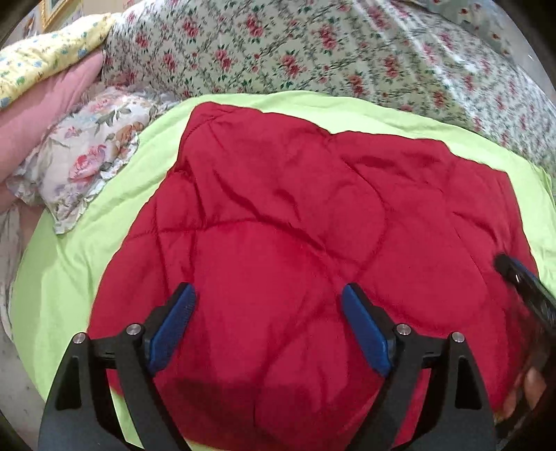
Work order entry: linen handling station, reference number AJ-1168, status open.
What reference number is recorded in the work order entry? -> The reference number is AJ-1168.
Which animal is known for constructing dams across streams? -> The beaver
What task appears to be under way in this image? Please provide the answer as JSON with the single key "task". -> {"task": "handling or folding a puffy fabric item on a bed"}
What is the distance between the red quilted puffy garment seen at <299, 222> and the surface at <284, 249>, measured point to point? -> 2.0 centimeters
What is the depth value of the surface at <398, 322>? -> 9.4 centimeters
Along the viewing direction, how far away is the red quilted puffy garment seen at <299, 222>? -> 13.4 centimeters
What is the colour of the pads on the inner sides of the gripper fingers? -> The pads are blue.
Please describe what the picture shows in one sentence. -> Two black grippers with blue parts are positioned at a puffy red fabric item lying on a light green sheet, with floral-patterned fabrics around it.
